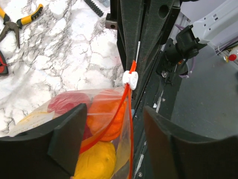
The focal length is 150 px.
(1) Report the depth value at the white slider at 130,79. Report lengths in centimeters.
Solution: About 12.7 cm.
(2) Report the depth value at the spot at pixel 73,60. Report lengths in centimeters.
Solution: About 40.1 cm.
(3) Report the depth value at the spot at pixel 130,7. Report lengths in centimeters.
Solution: About 11.6 cm.
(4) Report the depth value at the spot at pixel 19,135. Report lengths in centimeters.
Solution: About 7.0 cm.
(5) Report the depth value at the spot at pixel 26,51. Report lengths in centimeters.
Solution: About 35.6 cm.
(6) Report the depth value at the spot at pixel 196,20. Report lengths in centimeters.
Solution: About 71.0 cm.
